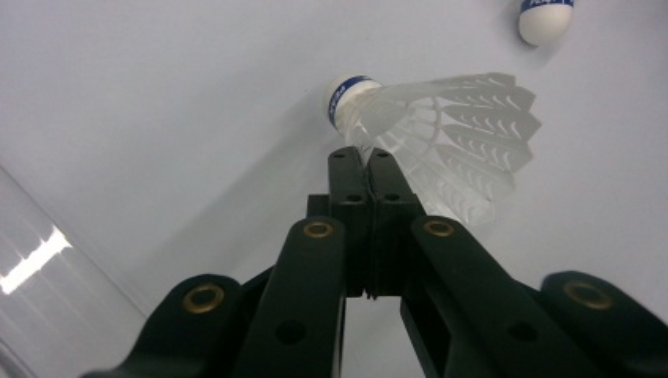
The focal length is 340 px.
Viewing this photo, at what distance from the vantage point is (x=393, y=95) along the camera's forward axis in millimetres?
136

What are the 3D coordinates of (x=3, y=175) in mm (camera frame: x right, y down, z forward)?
(-152, -6, 156)

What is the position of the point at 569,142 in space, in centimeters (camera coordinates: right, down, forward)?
(13.7, -2.7, 19.8)

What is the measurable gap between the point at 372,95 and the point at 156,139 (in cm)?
10.9

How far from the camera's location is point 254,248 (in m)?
0.165

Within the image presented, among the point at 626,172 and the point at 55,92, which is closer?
the point at 55,92

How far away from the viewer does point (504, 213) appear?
0.185 m

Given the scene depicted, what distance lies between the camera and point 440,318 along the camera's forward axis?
0.067 meters

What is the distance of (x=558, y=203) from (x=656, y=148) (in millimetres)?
78

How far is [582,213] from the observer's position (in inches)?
7.52

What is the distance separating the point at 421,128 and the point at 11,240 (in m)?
0.187

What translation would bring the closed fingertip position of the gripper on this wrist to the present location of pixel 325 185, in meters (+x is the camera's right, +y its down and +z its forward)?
(-0.009, 0.003, 0.068)

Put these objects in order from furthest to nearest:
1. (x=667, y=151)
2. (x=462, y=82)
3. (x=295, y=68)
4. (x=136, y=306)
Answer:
(x=667, y=151)
(x=295, y=68)
(x=136, y=306)
(x=462, y=82)

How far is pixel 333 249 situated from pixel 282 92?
0.422 ft

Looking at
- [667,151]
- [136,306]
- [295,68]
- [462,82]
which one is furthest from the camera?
[667,151]

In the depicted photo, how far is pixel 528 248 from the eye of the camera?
183mm

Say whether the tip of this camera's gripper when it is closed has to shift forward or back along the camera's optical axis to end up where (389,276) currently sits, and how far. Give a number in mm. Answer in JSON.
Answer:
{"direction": "back", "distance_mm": 20}

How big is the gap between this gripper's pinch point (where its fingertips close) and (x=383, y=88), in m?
0.051

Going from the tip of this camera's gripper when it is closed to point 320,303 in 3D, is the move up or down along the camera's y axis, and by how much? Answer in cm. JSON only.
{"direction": "down", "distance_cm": 2.4}

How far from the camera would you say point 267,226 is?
16.8cm

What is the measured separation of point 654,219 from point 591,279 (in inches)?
7.47

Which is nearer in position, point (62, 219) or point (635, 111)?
point (62, 219)

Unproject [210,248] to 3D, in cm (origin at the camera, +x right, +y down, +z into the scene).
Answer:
(-5.9, 2.8, 16.3)

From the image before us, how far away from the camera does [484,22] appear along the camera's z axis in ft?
0.675

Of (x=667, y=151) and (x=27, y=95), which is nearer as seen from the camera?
(x=27, y=95)

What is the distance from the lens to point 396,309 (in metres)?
0.169

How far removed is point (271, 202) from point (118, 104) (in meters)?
0.090
